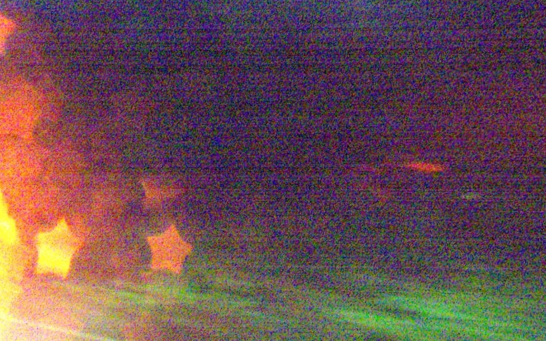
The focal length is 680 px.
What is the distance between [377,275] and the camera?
927cm

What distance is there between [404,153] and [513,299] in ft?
13.3

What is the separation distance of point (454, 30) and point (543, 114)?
1840mm

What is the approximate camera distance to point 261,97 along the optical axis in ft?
47.2

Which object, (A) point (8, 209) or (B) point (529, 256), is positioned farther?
(A) point (8, 209)

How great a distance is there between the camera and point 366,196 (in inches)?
437

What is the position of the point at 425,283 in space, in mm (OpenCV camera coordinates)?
(1938, 1427, 9042)

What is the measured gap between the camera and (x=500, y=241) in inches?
368

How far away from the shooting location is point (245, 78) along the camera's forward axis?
13495 millimetres

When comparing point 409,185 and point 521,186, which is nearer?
point 521,186

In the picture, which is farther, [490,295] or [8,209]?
[8,209]

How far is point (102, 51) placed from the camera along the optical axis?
55.8 feet

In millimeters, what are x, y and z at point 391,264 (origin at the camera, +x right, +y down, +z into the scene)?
(1590, 1266, 9517)

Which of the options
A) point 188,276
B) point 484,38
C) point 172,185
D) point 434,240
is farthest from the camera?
point 172,185

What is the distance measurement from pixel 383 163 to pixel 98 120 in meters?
7.30

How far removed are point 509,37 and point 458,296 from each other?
3.89m

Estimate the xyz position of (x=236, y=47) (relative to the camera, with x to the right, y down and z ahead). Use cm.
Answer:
(-72, -229, 1303)

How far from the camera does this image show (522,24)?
9918 millimetres

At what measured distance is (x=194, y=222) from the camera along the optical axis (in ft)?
36.2

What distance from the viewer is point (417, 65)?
11.2 metres

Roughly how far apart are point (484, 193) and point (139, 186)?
762 cm

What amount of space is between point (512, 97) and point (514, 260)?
2.52 meters

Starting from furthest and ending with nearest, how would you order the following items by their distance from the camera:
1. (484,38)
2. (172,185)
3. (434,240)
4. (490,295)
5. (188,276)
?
(172,185)
(484,38)
(188,276)
(434,240)
(490,295)
